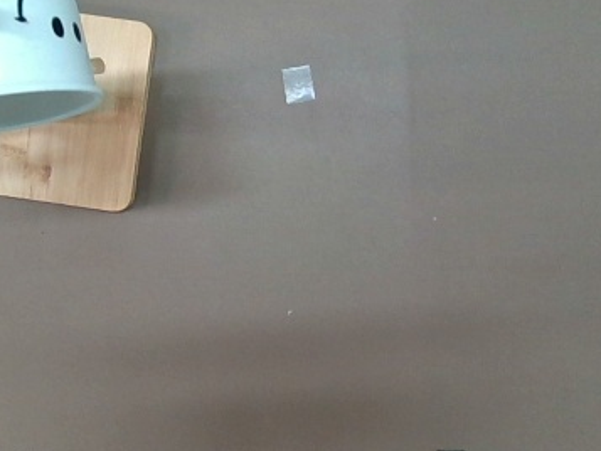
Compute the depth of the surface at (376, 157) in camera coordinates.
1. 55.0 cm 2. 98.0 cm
1. 55.0 cm
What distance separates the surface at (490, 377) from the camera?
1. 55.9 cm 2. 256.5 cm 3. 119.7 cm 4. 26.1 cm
1. 55.9 cm
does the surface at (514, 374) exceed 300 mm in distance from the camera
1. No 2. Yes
2. Yes
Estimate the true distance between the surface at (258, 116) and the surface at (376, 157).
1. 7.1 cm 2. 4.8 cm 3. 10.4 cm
3. 10.4 cm
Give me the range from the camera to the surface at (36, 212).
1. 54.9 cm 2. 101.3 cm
1. 54.9 cm
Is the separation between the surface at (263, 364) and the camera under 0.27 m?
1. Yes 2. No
2. No
